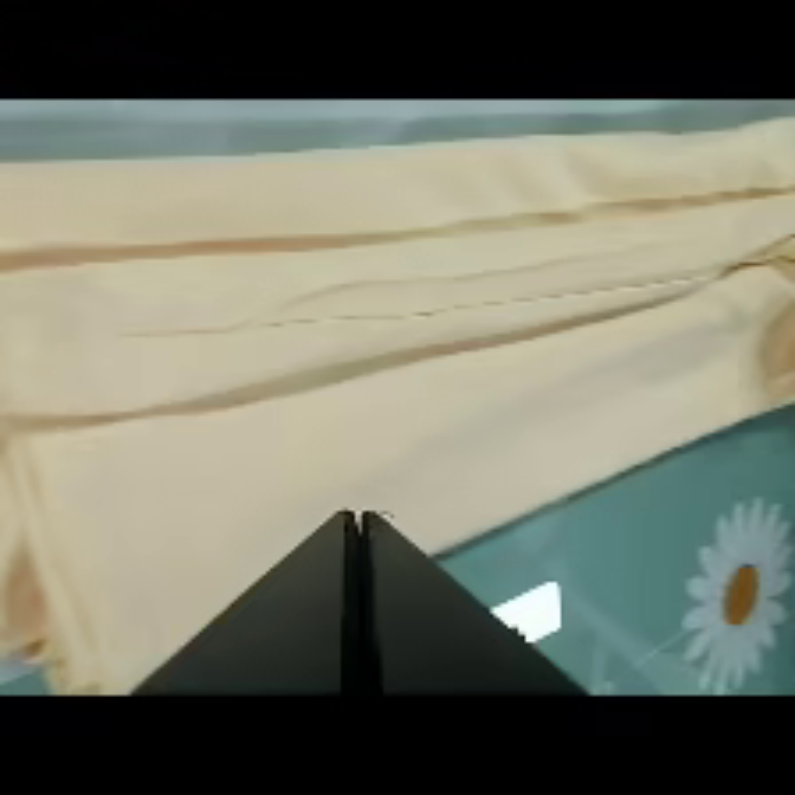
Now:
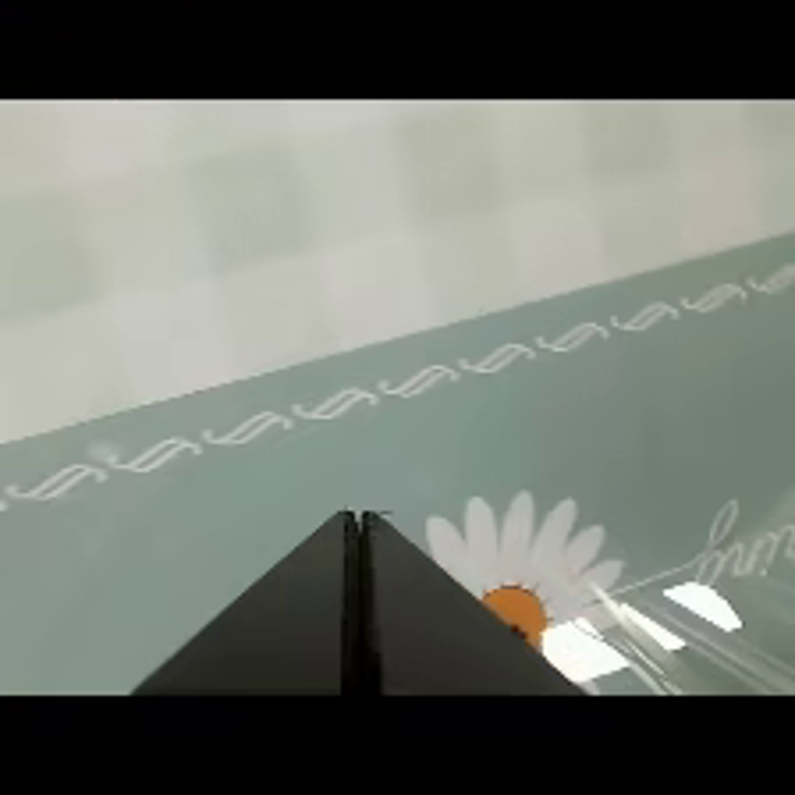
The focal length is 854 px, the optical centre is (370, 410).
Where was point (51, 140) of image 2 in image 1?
out of view
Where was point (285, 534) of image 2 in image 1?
out of view
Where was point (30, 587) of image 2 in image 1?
out of view
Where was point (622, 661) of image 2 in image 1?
out of view
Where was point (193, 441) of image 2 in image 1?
out of view
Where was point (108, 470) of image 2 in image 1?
out of view
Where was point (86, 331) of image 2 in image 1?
out of view
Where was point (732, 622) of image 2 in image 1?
out of view
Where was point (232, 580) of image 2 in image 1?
out of view
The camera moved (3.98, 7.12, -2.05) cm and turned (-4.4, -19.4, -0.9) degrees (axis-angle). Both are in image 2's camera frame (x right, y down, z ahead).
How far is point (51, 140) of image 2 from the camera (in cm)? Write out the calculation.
In image 1: out of view, so can't triangulate
Depth by eye ≈ 28.2 cm
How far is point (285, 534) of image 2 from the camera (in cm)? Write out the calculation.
In image 1: out of view, so can't triangulate
Depth by eye ≈ 33.0 cm
